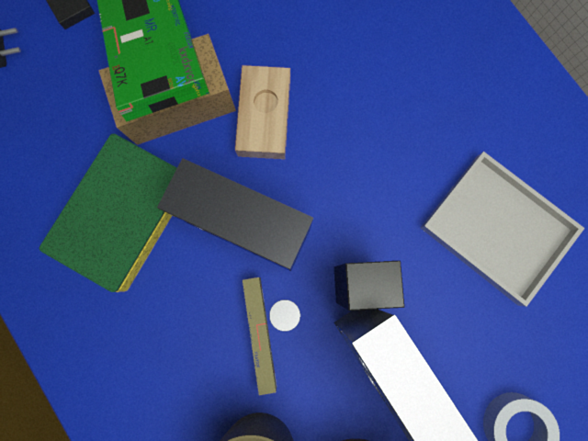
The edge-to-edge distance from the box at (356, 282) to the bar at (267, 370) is 5.9 centimeters.
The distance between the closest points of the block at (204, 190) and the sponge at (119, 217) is 1.1 centimeters.
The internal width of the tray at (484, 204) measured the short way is 7.5 centimeters.
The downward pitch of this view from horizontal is 82°.
